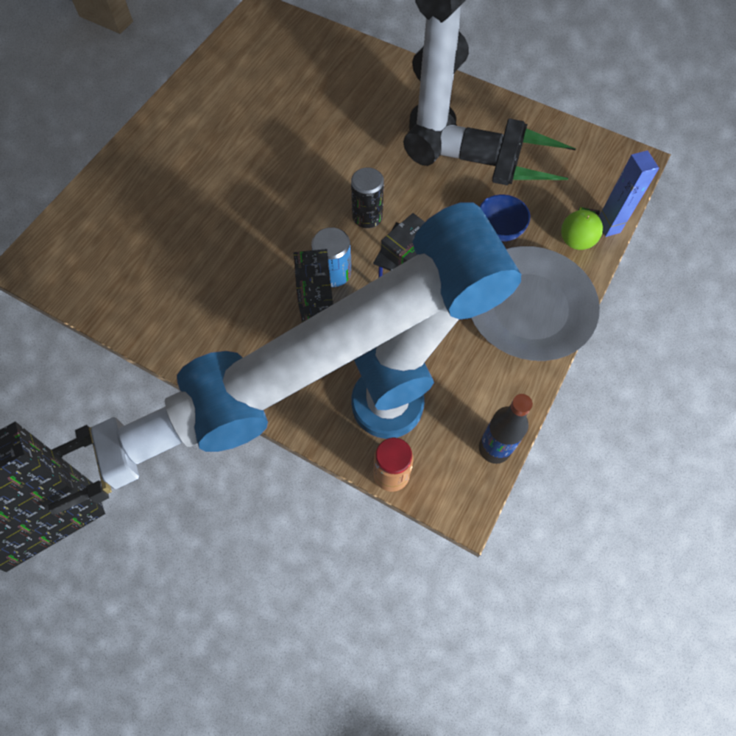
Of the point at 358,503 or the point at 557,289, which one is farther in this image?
the point at 358,503

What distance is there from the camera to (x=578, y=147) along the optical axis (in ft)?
4.83

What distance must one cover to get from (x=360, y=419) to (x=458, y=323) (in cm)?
29.2

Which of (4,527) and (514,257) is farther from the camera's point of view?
(514,257)

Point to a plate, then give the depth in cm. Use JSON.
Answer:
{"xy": [543, 308], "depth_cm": 129.5}

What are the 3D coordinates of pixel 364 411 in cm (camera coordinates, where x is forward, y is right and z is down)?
(117.2, -0.6, 7.9)

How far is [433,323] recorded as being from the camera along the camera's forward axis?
2.921ft

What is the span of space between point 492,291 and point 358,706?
1.25m

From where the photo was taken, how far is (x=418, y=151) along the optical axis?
136.2cm

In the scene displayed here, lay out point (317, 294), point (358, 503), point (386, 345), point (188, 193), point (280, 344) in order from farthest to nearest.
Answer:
point (358, 503), point (188, 193), point (317, 294), point (386, 345), point (280, 344)

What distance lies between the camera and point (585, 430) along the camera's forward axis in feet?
6.27

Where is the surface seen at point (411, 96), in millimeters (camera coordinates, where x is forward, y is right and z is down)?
(1536, 105, -649)

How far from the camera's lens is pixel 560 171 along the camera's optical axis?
4.740 feet

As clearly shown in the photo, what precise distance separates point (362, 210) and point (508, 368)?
0.44 m

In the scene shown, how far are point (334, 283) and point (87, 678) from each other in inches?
47.54

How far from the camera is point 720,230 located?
2209 mm

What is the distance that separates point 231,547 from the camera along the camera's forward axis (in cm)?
177.3

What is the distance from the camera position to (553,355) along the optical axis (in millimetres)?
1234
